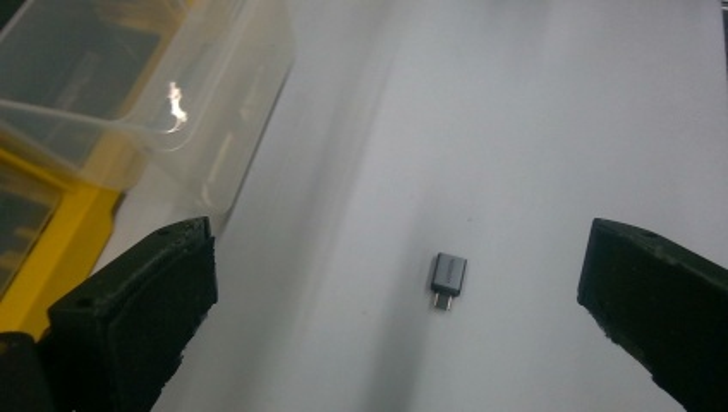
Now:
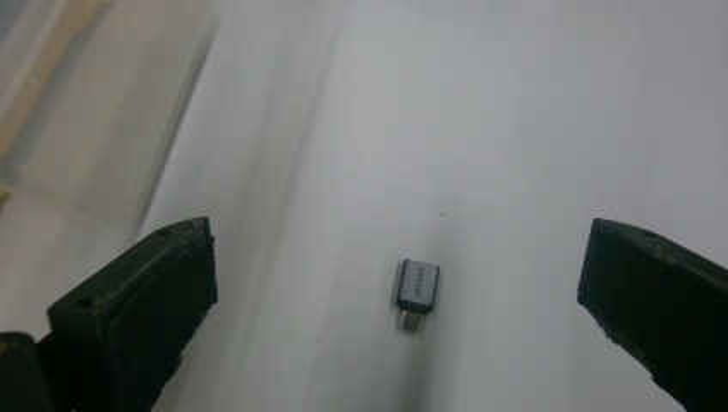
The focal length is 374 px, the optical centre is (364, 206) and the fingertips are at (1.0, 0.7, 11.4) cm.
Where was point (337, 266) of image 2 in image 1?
[383, 255]
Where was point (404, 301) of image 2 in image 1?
[437, 285]
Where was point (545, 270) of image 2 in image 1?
[555, 269]
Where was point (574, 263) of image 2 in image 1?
[577, 263]
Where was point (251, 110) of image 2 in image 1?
[318, 130]
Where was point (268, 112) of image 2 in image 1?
[332, 132]
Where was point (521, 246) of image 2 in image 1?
[536, 248]
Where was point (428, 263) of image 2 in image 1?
[458, 257]
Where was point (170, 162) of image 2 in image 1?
[253, 167]
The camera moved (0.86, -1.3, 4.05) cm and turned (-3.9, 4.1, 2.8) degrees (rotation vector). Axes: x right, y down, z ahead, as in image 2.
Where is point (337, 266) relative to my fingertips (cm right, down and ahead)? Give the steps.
Match in image 1: (383, 255)
Lens distortion: small
With the camera's turn undone = (383, 255) rotated by (3.9, -4.1, -2.8) degrees = (358, 229)
Parallax in y = 229 - 266 = -37 px
Pixels from centre = 229 - 206 = 23 px
Depth = (focal length * move down - pixels from centre * move ahead) / parallax = (374 * (-1.3) - 23 * 4.05) / (-37) = (-486.2 - 93.15) / (-37) = -579.35 / (-37) = 15.7 cm
Right of the camera = (x - centre x) * depth / focal length = (337 - 364) * 15.7 / 374 = -1.1 cm
Down from the camera = (y - centre y) * depth / focal length = (266 - 206) * 15.7 / 374 = 2.5 cm
Offset = (right, down, depth) - fingertips = (-1.1, 2.5, 15.7) - (1.0, 0.7, 11.4) = (-2.1, 1.8, 4.3) cm
If I closed now, would that point be between the fingertips? no
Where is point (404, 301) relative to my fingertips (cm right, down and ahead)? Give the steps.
Match in image 1: (437, 285)
Lens distortion: small
With the camera's turn undone = (437, 285) rotated by (3.9, -4.1, -2.8) degrees = (412, 255)
Parallax in y = 255 - 301 = -46 px
Pixels from centre = 255 - 206 = 49 px
Depth = (focal length * move down - pixels from centre * move ahead) / parallax = (374 * (-1.3) - 49 * 4.05) / (-46) = (-486.2 - 198.45) / (-46) = -684.65 / (-46) = 14.9 cm
Right of the camera = (x - centre x) * depth / focal length = (404 - 364) * 14.9 / 374 = 1.6 cm
Down from the camera = (y - centre y) * depth / focal length = (301 - 206) * 14.9 / 374 = 3.8 cm
Offset = (right, down, depth) - fingertips = (1.6, 3.8, 14.9) - (1.0, 0.7, 11.4) = (0.6, 3.1, 3.5) cm
If I closed now, would that point be between the fingertips? no
